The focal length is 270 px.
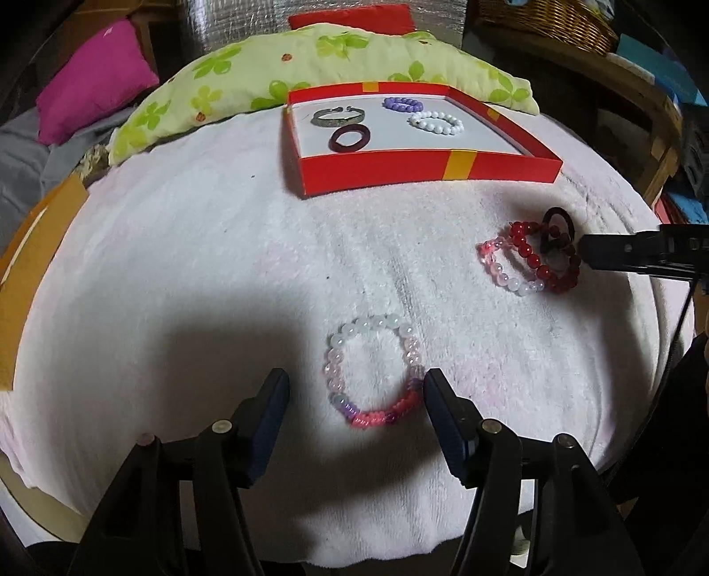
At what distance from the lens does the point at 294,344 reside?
0.435 feet

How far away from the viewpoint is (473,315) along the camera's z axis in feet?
0.454

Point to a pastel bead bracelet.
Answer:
[367, 324]

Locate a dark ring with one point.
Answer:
[349,138]

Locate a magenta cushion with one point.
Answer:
(97, 84)

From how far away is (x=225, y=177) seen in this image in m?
0.217

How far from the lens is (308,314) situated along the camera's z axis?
0.141 meters

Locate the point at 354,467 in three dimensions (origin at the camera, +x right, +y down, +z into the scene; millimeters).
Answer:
(0, 72, 105)

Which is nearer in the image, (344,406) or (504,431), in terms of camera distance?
(504,431)

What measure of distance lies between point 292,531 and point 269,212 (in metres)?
0.198

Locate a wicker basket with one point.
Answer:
(550, 22)

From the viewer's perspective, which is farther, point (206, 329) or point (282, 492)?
point (206, 329)

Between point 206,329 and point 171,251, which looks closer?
point 206,329

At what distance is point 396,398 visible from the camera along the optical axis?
11.9 centimetres

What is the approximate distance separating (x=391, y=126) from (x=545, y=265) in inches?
8.78

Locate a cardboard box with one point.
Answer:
[31,265]

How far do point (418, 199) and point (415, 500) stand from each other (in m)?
0.190

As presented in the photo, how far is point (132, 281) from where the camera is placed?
0.155m

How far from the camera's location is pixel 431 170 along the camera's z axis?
0.621 ft

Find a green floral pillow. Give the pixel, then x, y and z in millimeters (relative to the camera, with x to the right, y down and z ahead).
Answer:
(221,89), at (-216, -350, 298)

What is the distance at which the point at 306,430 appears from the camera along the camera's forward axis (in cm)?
11.3

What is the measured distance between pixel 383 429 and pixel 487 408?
2.06 inches

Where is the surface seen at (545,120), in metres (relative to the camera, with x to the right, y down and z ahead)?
(0.445, -0.427, 0.402)
